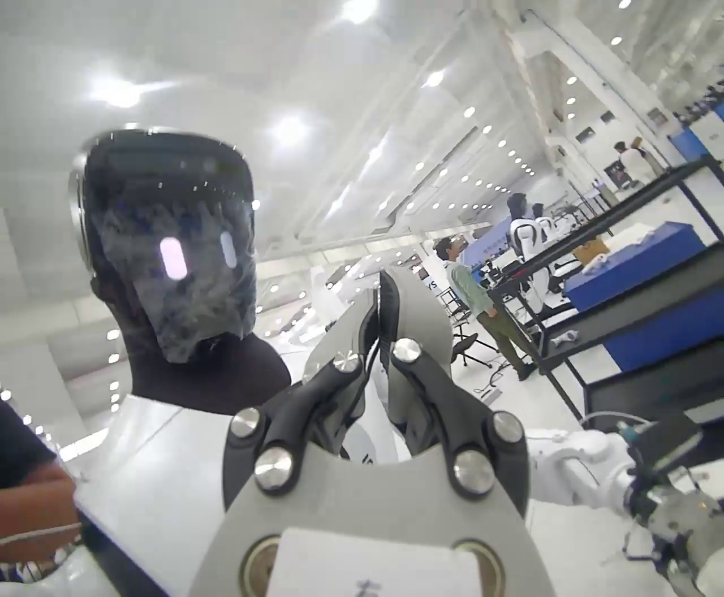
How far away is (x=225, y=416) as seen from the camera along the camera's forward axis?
248 mm

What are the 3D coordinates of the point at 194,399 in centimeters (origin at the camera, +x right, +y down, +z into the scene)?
(-16.2, 10.7, 25.9)

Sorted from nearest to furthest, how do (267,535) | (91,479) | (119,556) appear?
(267,535) < (119,556) < (91,479)

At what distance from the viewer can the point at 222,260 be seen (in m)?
0.26

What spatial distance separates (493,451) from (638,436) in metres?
0.34

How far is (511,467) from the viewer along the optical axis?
0.06 meters

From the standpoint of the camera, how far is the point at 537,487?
1.454ft

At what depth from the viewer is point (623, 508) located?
0.30 m

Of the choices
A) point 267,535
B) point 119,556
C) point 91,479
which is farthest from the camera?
point 91,479

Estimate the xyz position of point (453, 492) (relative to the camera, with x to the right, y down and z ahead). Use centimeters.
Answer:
(2.0, 4.3, 5.7)

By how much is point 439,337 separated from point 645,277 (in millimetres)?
1881

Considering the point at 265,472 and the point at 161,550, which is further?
the point at 161,550

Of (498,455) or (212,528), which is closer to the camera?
(498,455)

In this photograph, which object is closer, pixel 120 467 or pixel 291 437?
pixel 291 437

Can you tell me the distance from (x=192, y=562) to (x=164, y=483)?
2.39 inches

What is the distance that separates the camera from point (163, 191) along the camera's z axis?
216 millimetres

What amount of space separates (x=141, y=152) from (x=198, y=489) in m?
0.27

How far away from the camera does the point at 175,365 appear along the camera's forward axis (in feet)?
0.86

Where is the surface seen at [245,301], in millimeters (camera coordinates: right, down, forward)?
(-122, 12, 286)

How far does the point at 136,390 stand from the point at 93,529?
120 mm

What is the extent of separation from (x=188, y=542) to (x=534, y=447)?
0.50 meters

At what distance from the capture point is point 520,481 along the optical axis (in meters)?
0.06

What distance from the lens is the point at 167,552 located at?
17.6 cm
